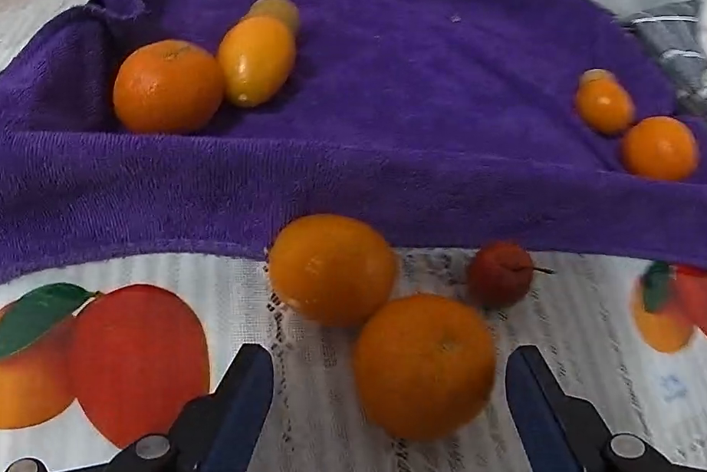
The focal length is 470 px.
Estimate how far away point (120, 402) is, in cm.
10.7
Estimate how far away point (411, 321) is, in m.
0.12
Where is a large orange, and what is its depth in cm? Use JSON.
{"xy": [330, 267], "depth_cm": 12.3}
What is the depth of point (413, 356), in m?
0.11
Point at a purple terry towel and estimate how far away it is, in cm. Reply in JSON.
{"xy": [425, 114], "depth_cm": 20.8}
